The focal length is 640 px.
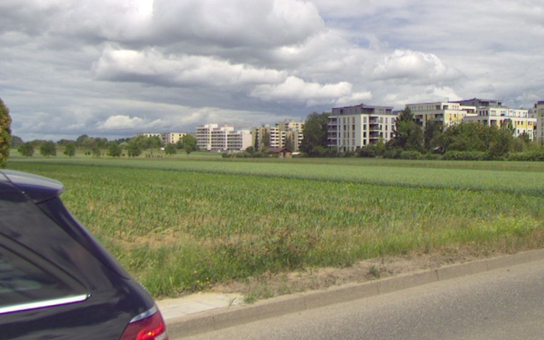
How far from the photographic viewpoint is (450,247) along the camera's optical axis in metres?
7.78

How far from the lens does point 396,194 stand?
3457cm

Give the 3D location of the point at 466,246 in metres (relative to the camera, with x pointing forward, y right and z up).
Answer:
(8.09, 2.48, -0.93)

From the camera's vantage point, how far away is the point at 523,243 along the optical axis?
8.46m

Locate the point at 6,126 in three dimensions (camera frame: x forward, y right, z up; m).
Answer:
(22.05, -9.15, 1.44)

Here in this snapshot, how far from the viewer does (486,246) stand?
26.5 feet

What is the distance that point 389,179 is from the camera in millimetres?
45684

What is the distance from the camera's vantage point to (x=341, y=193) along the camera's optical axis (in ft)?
120

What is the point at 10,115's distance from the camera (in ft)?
73.2

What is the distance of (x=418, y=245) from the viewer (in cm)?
799

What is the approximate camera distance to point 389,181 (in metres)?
45.7

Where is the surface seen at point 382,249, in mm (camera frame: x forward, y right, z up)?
(8000, 1380, -962)
